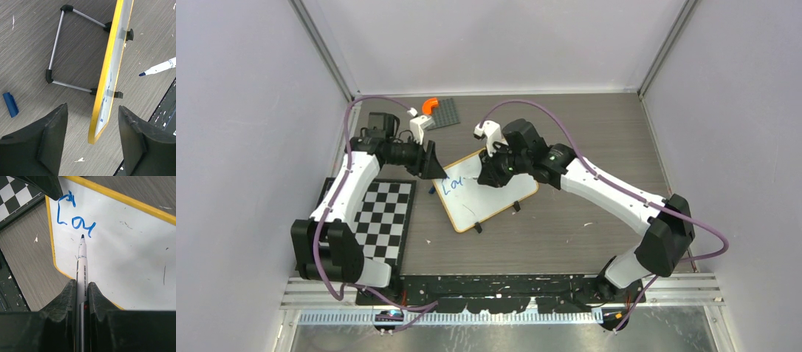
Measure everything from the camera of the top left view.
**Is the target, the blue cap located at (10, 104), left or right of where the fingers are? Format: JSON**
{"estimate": "left"}

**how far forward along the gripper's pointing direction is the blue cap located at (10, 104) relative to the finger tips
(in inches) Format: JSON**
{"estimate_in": 2.6}

